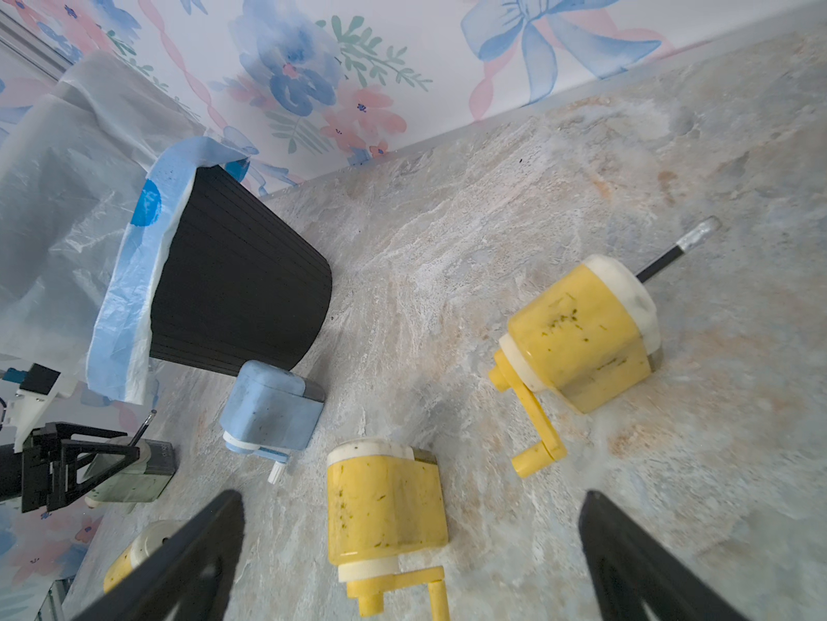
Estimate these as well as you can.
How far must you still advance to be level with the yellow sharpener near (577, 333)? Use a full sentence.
Depth-wise, along the approach, the yellow sharpener near (577, 333) lies in front of the fingers by 3.3 inches.
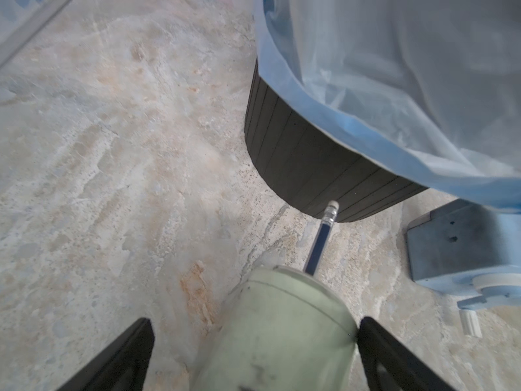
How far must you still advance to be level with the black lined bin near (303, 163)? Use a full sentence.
Depth-wise, along the approach, the black lined bin near (303, 163) lies in front of the fingers by 3.8 inches.
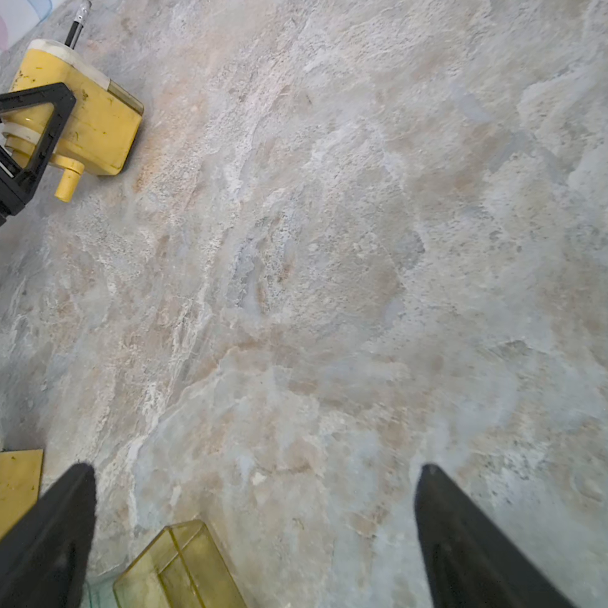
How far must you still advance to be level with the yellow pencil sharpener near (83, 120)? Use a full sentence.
Depth-wise, along the approach, the yellow pencil sharpener near (83, 120) lies in front of the fingers by 9.8 inches.
